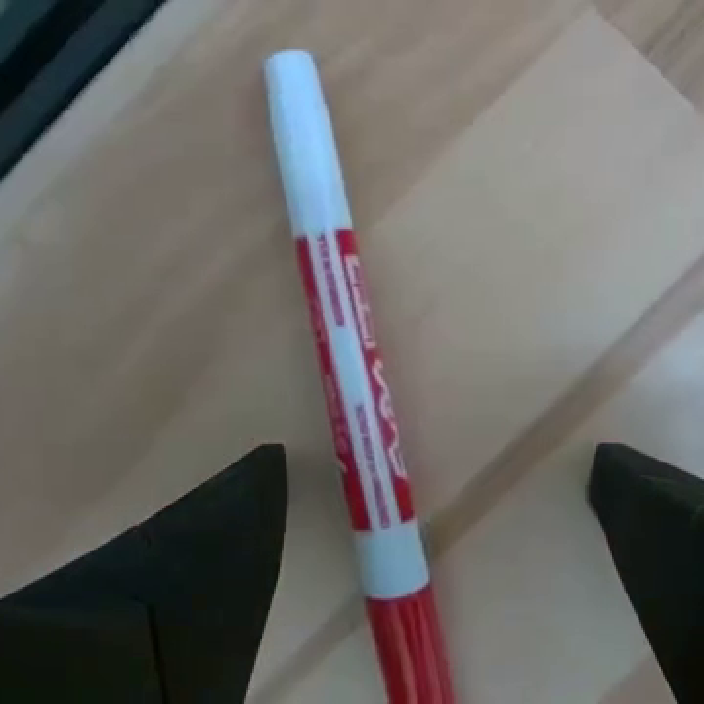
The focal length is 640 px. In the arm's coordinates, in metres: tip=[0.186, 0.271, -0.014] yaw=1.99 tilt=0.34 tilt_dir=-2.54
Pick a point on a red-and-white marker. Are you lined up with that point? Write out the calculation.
Red-and-white marker: at (349, 392)
Going straight down, the gripper lands at: (442, 461)
Gap right in the picture ≈ -0.014 m
Gap up in the picture ≈ 0.013 m
Picture right, in the arm's axes = (cos(yaw), sin(yaw)) = (cos(1.99), sin(1.99)) = (-0.407, 0.913)
Picture up, in the arm's axes = (-sin(yaw), cos(yaw)) = (-0.913, -0.407)
Move = gap right × picture right + gap up × picture up = -0.014 × (-0.407, 0.913) + 0.013 × (-0.913, -0.407) = (-0.006, -0.018) m
Target = tip + move = (0.186, 0.271) + (-0.006, -0.018) = (0.180, 0.253) m
Length of the move = √((-0.006)² + (-0.018)²) = 0.019 m
Lined up (within 0.02 m)? 0.019 < 0.02, so yes
